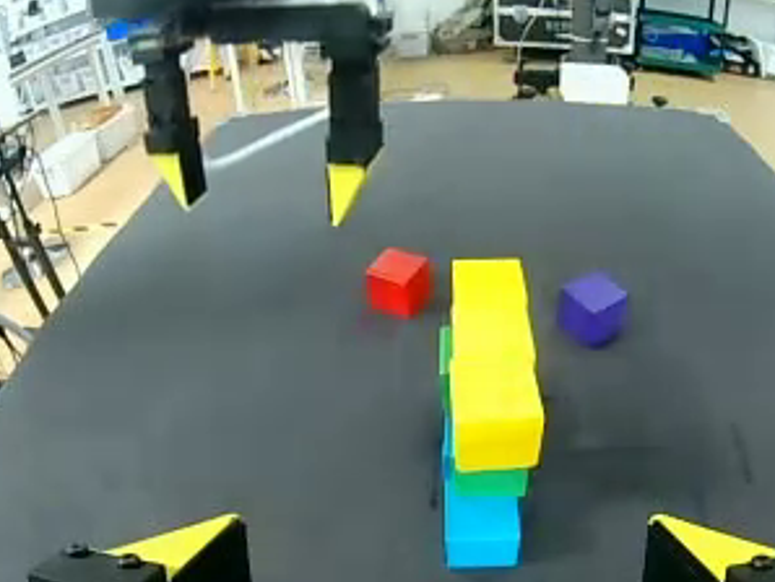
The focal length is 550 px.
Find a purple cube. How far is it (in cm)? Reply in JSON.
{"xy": [591, 300], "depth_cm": 32.1}
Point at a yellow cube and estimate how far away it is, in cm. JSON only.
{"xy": [492, 391], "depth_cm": 18.9}
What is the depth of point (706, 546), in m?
0.084
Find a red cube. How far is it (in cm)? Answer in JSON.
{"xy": [401, 279], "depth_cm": 33.6}
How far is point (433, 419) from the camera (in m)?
0.291
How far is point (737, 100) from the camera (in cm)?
310.8
